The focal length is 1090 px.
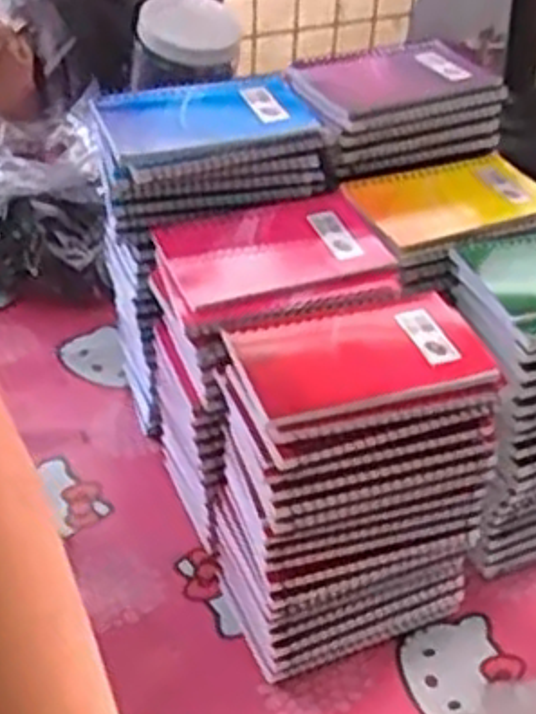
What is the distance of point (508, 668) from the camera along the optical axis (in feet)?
2.141

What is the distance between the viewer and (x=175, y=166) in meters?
0.672

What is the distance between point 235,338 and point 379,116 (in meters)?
0.226

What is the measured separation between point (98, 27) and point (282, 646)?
2.149ft

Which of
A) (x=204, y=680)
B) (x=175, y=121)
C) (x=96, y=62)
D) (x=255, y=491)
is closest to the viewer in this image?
(x=255, y=491)

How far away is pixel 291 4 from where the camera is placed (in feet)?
4.173

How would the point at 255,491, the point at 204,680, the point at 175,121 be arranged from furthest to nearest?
the point at 175,121 > the point at 204,680 > the point at 255,491

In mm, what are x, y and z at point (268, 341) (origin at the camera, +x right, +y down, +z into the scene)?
(0, -8, 598)

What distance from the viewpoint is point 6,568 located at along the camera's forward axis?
14.80 inches

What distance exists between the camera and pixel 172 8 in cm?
101.6

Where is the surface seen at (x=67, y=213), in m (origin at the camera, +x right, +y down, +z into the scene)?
(-0.164, -0.118, 0.912)

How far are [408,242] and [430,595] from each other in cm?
22.3

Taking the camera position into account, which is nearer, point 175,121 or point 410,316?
point 410,316

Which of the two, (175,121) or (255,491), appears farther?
(175,121)

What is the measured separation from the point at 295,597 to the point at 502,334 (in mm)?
191

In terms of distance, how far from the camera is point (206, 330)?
0.617m

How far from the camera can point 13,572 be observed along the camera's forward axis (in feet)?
1.236

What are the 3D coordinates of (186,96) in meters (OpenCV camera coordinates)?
(-0.054, -0.175, 0.734)

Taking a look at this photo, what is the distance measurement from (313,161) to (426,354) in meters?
0.179

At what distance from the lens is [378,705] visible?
0.635 meters

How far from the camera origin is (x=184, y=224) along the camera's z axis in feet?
2.236

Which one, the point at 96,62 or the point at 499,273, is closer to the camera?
the point at 499,273

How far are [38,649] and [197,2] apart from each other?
78.7 centimetres
